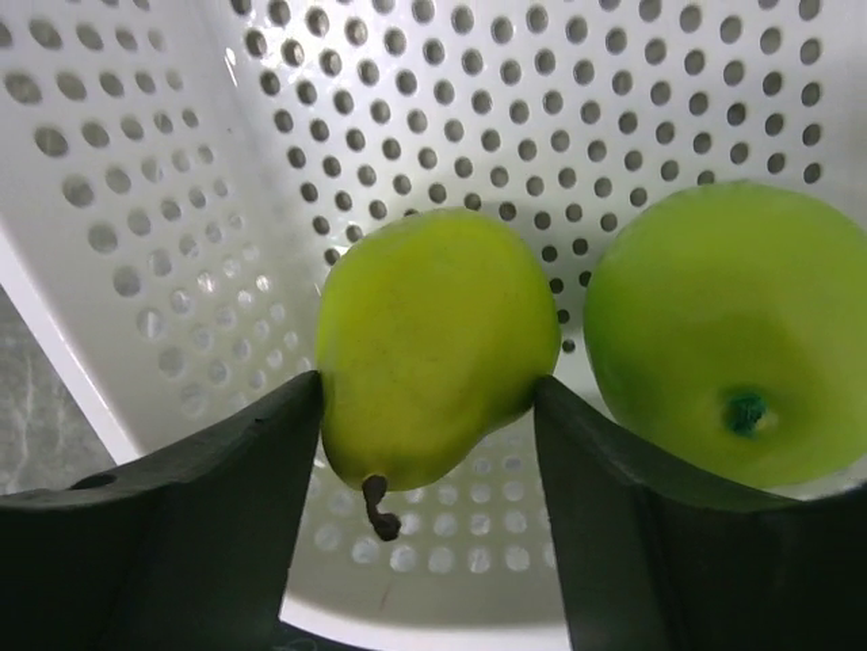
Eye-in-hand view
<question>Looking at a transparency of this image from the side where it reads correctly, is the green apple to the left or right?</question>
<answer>right</answer>
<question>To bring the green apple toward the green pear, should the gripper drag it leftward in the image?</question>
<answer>yes</answer>
